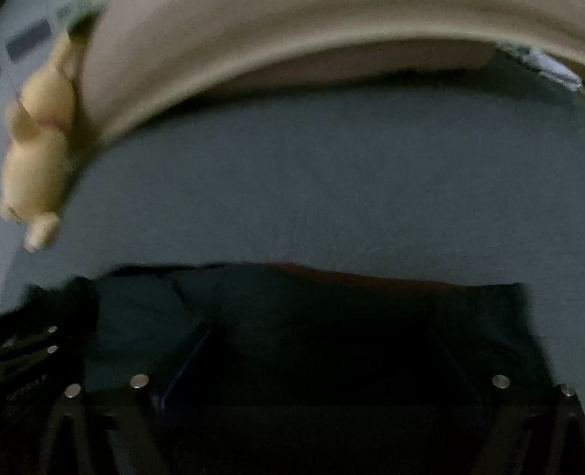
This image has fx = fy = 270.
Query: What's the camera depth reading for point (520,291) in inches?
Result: 4.7 in
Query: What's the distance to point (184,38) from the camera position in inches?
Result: 6.6 in
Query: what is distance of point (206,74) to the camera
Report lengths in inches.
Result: 8.0 in
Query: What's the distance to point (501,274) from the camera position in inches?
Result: 5.1 in
